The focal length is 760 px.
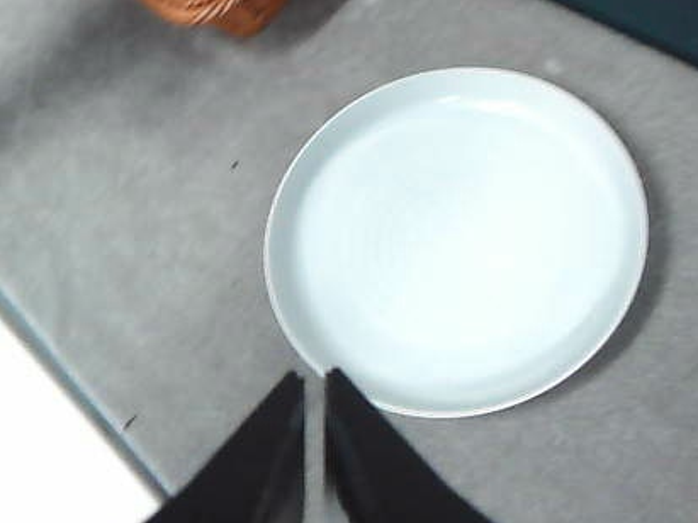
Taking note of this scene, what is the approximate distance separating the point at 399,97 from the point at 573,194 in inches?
4.27

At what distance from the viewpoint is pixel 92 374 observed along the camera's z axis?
43.1 cm

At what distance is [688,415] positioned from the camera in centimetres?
33.3

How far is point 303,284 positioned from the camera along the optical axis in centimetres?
40.4

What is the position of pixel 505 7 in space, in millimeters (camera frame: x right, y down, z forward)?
(89, -145, 435)

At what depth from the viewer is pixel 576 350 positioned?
347mm

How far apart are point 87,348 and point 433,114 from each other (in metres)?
0.24

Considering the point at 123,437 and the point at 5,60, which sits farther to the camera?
the point at 5,60

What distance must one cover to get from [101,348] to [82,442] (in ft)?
0.17

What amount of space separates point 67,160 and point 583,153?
1.066 feet

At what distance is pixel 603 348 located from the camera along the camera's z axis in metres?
0.35

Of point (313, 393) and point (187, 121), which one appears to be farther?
point (187, 121)

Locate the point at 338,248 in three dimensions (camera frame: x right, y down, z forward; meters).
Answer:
(-0.005, -0.007, 0.408)

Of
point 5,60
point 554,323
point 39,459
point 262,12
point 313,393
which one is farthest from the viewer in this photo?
point 5,60

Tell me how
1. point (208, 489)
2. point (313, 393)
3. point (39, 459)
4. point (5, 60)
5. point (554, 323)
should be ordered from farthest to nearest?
point (5, 60), point (39, 459), point (313, 393), point (554, 323), point (208, 489)

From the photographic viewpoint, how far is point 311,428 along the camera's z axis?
0.38 meters

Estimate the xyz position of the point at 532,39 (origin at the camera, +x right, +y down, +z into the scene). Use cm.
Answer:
(10.1, -12.2, 42.2)

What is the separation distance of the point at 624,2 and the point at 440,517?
38.9cm

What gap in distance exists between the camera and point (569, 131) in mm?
387

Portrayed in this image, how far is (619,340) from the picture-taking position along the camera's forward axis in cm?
35.2

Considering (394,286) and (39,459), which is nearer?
(394,286)

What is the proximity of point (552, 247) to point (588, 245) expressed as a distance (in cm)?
1.6

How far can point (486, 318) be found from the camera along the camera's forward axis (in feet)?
1.22
